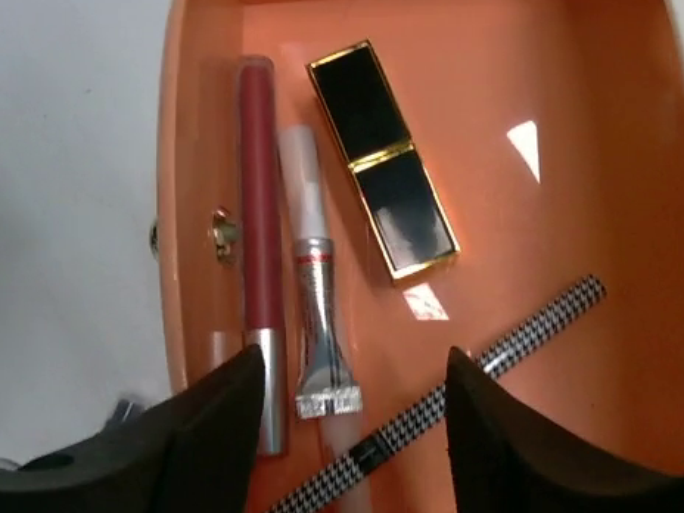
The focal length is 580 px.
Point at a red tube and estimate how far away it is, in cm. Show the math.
Position in the image: (257, 227)
Edges: (255, 57), (268, 455)
Size in the image = sqrt((268 - 255)^2 + (455 - 57)^2) = 398 px
True size ≈ 13.0 cm
Depth = focal length * true size / size in the image = 580 * 13.0 / 398 = 18.9 cm
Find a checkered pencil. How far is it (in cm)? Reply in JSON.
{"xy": [525, 330], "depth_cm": 18.2}
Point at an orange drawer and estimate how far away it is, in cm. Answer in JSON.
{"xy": [613, 227], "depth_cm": 18.9}
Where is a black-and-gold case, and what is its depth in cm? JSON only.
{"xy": [384, 161], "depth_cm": 17.5}
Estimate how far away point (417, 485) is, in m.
0.18
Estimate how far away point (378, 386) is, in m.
0.18
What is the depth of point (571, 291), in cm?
18.6
